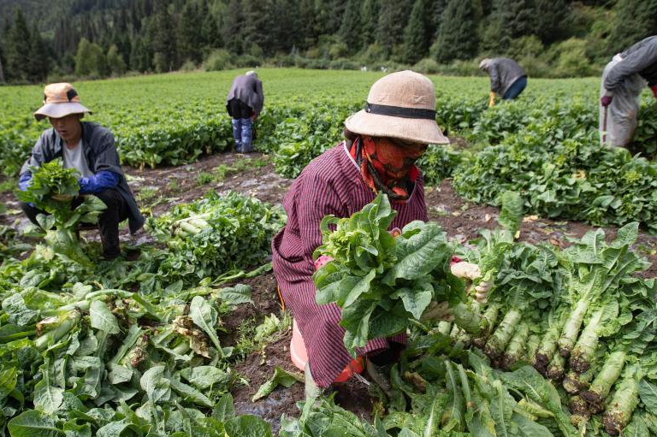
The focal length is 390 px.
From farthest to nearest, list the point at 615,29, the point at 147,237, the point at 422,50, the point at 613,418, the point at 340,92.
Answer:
the point at 422,50, the point at 615,29, the point at 340,92, the point at 147,237, the point at 613,418

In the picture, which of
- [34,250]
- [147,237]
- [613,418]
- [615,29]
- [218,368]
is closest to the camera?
[613,418]

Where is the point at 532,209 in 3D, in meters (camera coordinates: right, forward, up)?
(2.98, 6.08, 0.12)

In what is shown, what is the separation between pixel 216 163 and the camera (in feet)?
29.8

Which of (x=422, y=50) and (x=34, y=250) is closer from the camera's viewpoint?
(x=34, y=250)

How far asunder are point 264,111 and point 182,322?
9.83 m

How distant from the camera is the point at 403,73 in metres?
2.32

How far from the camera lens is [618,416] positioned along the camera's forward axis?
2243 millimetres

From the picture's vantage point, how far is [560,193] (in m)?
5.83

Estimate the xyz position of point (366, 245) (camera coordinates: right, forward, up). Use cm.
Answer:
(16, 170, -12)

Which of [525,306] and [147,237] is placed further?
[147,237]

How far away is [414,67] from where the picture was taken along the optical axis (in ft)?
197

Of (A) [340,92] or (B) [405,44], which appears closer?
(A) [340,92]

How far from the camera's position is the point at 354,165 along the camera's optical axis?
98.5 inches

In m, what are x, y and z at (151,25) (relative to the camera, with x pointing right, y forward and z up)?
(-36.35, 76.93, 39.56)

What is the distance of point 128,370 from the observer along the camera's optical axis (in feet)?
7.90

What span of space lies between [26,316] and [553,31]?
66116 millimetres

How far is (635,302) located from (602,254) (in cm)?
32

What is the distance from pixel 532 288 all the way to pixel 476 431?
1066 mm

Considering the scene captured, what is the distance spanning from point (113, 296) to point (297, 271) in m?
1.54

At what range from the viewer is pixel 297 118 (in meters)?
10.8

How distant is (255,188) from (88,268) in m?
3.86

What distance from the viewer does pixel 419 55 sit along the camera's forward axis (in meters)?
65.5
